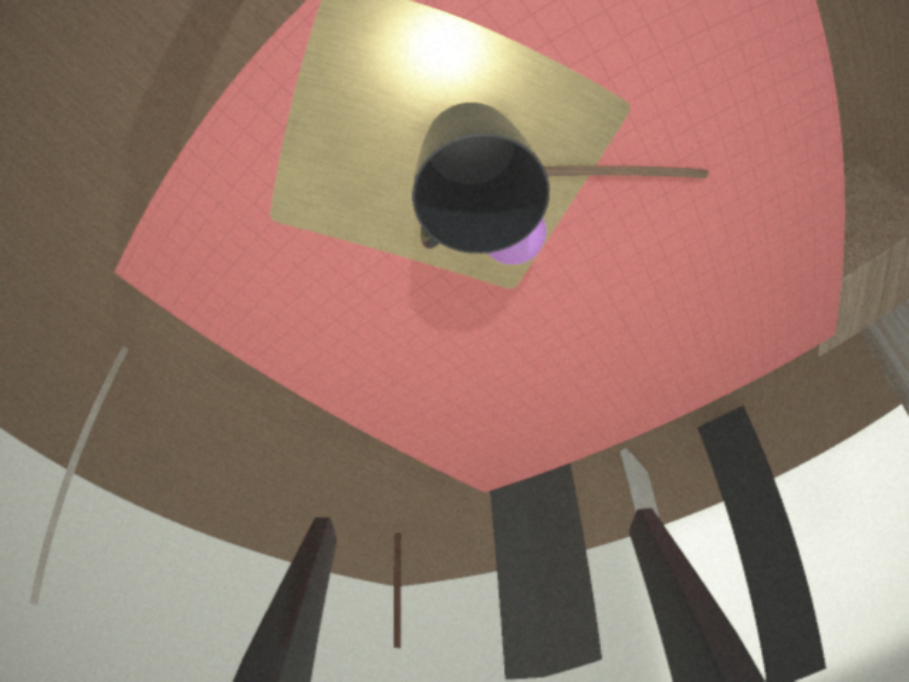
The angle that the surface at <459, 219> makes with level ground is 87°.
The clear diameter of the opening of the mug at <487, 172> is 9.6 cm.
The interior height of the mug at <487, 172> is 10.7 cm.
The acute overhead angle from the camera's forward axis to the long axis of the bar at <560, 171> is 87°.
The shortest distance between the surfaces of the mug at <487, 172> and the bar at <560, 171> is 3.0 cm.
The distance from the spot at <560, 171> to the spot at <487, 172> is 7.2 cm.
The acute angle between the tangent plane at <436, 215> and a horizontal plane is 87°.
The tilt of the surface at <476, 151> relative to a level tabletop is 0°.
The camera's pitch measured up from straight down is 47°.
